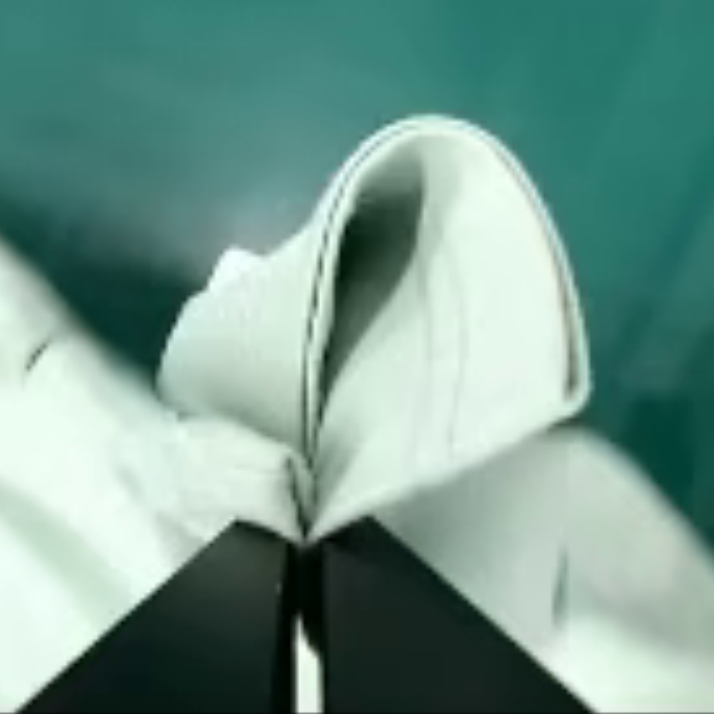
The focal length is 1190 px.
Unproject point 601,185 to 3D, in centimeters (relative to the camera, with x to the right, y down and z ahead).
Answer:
(6.9, -4.9, 34.6)

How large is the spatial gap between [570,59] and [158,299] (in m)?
0.142

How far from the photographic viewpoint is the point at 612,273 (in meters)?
0.344

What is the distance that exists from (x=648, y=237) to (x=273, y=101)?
0.388 feet

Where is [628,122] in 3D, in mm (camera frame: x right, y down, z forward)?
(76, -66, 346)

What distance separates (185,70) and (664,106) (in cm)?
14.4

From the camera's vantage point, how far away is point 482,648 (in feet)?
0.387

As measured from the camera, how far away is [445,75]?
0.357 m

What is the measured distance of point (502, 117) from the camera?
353 mm

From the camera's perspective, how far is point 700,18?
34.4 centimetres

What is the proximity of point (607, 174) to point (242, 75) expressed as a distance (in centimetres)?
11.4

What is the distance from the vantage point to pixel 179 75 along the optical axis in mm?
372

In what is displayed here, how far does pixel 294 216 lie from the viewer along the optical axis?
36.2 centimetres

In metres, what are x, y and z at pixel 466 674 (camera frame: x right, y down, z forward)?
(0.010, 0.030, 0.113)

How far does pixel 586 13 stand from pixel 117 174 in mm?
150

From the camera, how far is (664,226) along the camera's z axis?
34.3 centimetres

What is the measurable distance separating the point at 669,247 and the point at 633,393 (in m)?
0.042

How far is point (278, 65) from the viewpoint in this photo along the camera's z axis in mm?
366
